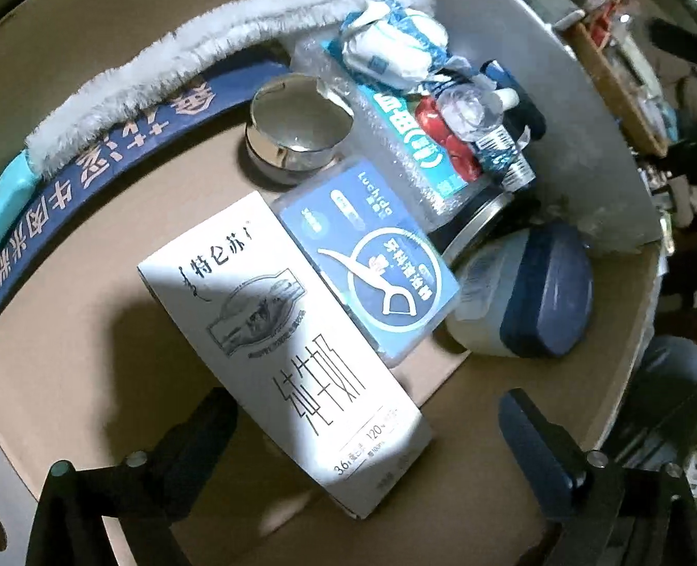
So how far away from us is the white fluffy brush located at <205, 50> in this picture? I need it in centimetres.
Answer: Roughly 12.0 centimetres from the viewpoint.
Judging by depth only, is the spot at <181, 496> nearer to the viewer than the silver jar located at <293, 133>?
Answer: Yes.
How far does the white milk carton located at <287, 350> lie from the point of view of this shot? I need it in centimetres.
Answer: Looks like 11.1 centimetres.
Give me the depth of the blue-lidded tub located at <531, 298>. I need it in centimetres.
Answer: Roughly 12.9 centimetres.
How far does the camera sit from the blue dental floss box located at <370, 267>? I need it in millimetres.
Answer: The depth is 139 millimetres.
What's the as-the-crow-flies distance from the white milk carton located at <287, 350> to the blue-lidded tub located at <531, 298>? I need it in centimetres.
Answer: My estimate is 10.8 centimetres.
